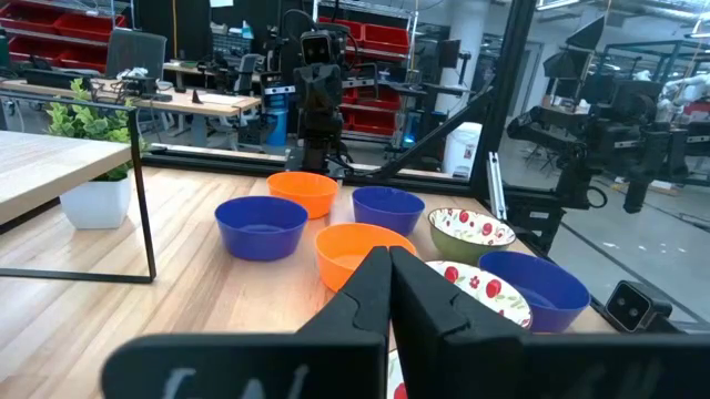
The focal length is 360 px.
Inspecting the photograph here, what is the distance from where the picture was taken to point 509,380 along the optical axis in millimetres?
38

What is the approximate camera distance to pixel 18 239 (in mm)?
428

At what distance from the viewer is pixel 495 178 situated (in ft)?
2.461

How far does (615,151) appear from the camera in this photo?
0.737 m

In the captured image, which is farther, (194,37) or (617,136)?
(194,37)

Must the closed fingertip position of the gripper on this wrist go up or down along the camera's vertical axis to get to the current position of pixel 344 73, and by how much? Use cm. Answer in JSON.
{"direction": "up", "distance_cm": 22.4}

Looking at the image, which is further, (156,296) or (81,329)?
(156,296)

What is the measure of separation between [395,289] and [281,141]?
106.81 inches

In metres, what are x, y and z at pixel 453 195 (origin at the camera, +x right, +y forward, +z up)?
(0.214, 0.806, 0.019)

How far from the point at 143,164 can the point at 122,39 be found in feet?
7.553

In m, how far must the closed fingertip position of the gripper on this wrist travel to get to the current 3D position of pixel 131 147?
0.315

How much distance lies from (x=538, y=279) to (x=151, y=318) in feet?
1.446

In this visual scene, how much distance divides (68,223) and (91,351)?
0.865ft

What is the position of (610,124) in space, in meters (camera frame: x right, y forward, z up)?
(0.514, 0.723, 0.162)

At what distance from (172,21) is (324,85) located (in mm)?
3601

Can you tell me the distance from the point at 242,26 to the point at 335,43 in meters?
3.462

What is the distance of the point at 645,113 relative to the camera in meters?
0.703

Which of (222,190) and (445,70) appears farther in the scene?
(445,70)

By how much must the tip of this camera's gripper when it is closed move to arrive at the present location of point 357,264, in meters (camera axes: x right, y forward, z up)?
(-0.010, 0.357, -0.059)

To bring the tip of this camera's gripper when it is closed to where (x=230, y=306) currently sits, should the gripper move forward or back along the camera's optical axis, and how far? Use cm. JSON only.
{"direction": "forward", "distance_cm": 26.0}

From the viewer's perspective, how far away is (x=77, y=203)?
1.460ft

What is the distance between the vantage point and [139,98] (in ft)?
6.510

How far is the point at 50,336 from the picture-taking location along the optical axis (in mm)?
305

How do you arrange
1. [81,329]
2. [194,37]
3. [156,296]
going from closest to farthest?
[81,329] → [156,296] → [194,37]

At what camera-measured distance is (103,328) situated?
320mm

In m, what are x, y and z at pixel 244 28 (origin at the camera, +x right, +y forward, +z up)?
(-1.091, 3.442, 1.698)

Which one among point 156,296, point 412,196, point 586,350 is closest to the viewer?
point 586,350
